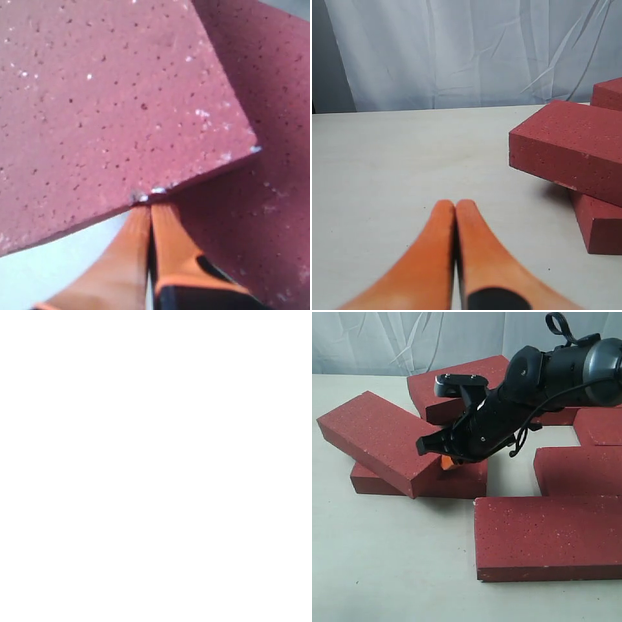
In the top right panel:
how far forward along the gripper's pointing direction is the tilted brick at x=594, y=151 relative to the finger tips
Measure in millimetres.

approx. 186 mm

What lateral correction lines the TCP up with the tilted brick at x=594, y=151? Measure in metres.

right by 0.137 m

